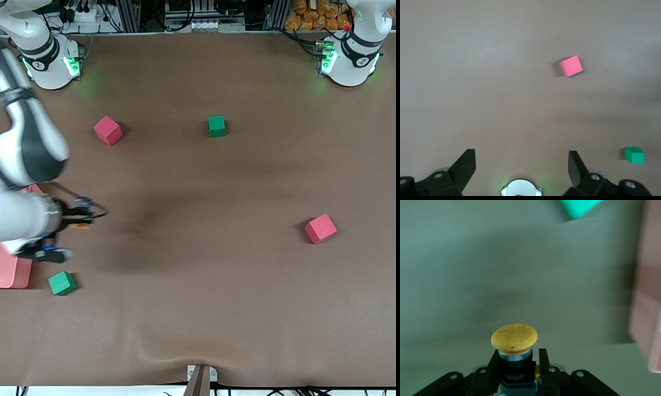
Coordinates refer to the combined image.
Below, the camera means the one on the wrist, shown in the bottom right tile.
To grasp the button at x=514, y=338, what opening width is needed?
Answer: 3.8cm
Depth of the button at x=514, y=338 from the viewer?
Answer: 12.5cm
